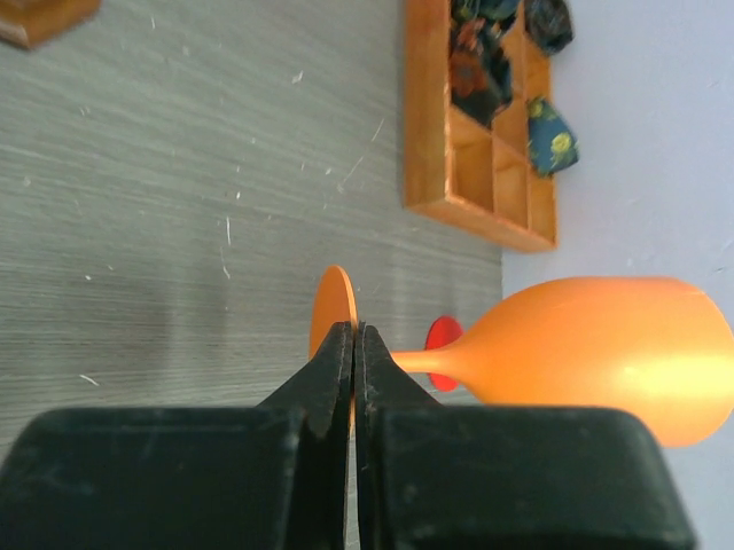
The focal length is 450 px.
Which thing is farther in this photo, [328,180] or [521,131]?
[521,131]

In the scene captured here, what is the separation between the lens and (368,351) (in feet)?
0.377

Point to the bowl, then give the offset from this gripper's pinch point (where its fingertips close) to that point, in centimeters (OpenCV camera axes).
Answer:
(596, 354), offset (9.4, 1.1, 2.4)

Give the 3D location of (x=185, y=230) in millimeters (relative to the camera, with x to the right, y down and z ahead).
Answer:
(-103, -29, 264)

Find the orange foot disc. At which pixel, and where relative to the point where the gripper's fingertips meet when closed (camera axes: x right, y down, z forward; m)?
[333,307], offset (-0.008, -0.007, 0.023)

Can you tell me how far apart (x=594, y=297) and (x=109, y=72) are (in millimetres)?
267

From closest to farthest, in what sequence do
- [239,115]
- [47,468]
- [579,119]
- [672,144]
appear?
1. [47,468]
2. [239,115]
3. [672,144]
4. [579,119]

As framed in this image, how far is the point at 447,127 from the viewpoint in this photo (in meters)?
0.394

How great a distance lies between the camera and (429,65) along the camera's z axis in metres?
0.414

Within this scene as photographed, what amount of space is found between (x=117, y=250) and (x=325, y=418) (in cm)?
20.7

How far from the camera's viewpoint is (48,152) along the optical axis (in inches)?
8.50

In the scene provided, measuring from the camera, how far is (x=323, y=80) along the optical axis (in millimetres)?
357

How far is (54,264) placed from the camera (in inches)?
8.42

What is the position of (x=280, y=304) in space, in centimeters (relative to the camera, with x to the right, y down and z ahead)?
(-5.5, 1.6, 30.9)

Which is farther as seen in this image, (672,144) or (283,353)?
(672,144)

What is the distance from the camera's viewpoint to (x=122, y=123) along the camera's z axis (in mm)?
242

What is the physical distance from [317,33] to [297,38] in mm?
24

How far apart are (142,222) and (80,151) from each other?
1.77 inches

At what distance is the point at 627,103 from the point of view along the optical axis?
0.541 m
